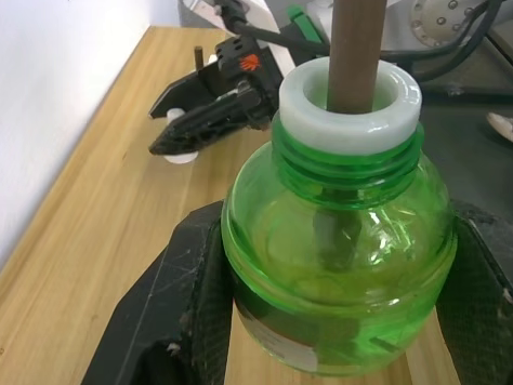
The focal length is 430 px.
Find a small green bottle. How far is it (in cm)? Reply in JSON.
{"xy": [339, 235], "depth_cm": 6.7}
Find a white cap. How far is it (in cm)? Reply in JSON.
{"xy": [375, 132], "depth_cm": 5.9}
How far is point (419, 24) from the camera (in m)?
0.27
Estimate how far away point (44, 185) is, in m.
0.32
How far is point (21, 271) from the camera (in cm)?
25.6
